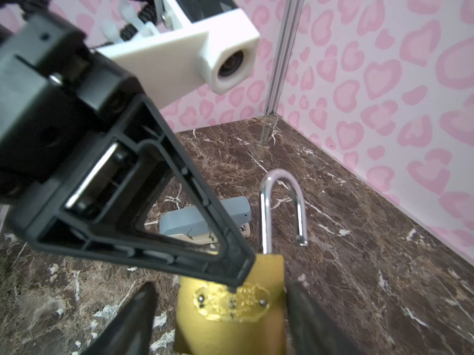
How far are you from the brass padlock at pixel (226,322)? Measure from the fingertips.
1.3 cm
